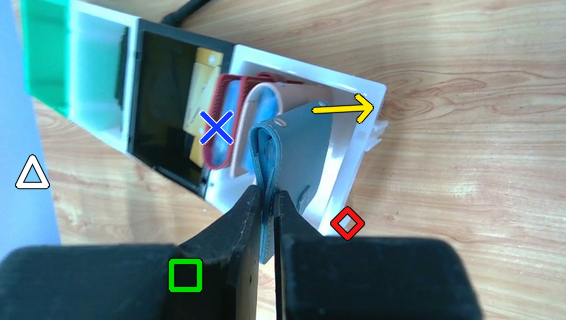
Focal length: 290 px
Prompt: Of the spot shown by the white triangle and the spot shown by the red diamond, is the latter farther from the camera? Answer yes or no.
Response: no

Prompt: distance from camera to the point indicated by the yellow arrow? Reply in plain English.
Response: 18.5 centimetres from the camera.

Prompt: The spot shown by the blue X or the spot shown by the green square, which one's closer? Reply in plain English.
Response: The spot shown by the green square is closer to the camera.

